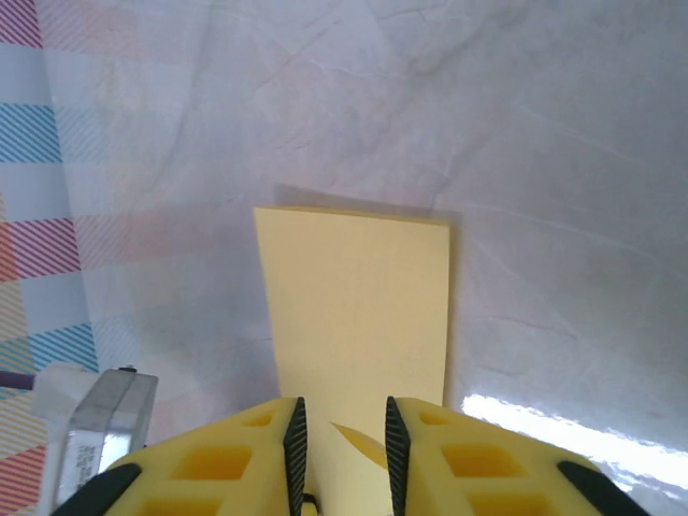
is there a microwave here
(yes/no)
No.
How much distance separates the camera from point (567, 87) (cm)? Just the number.
10.1
